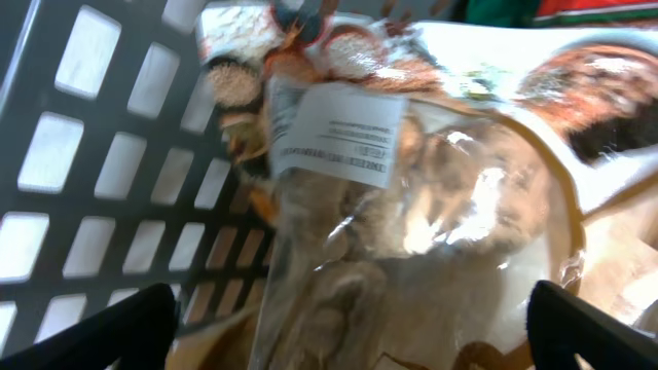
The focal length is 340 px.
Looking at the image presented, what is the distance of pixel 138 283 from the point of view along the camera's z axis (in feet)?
0.544
